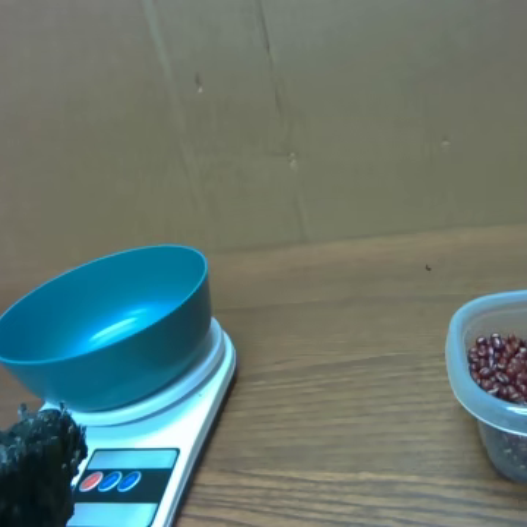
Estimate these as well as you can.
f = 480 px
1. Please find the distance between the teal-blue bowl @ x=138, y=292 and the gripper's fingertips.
388 mm
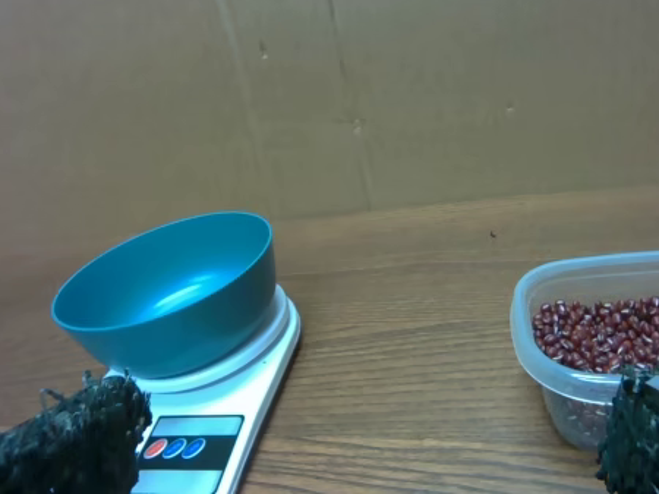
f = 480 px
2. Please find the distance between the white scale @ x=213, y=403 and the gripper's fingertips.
282 mm
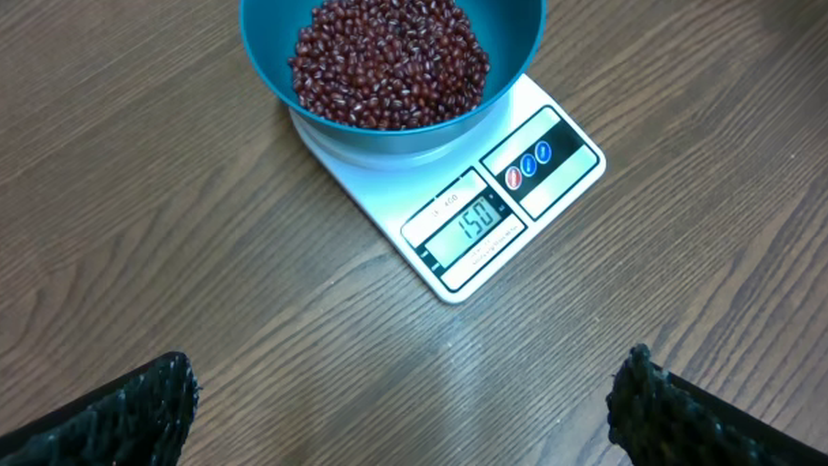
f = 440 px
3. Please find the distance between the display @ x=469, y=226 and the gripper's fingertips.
201 mm
